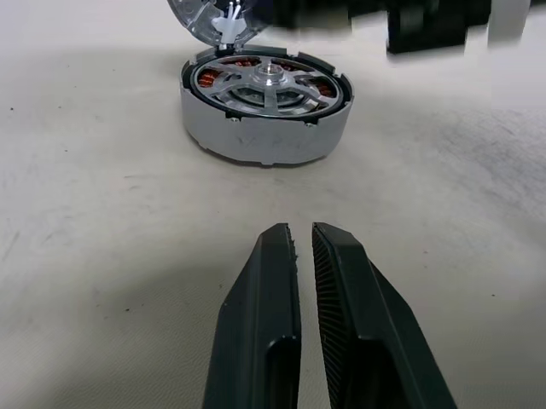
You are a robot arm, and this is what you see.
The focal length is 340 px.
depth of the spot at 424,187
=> 174 mm.
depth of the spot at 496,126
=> 233 mm.
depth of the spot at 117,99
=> 200 mm.
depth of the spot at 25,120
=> 173 mm.
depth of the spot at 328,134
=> 166 mm.
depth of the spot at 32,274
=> 113 mm.
